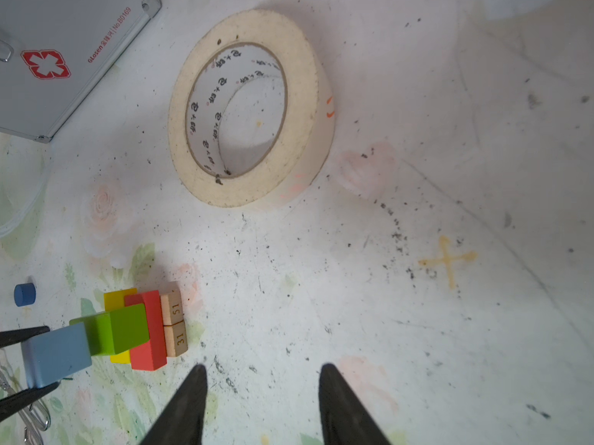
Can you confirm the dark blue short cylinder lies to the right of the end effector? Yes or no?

no

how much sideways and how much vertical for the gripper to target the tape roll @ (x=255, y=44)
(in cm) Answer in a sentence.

The in-plane displacement between the gripper axis and the tape roll amounts to 0.2 centimeters to the left and 11.2 centimeters up.

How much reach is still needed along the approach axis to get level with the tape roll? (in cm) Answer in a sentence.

Only counting the approach direction, the tape roll is forward of the fingertip plane by 12.8 centimeters.

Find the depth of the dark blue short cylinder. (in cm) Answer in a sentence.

The dark blue short cylinder sits 37.2 centimeters from the camera.

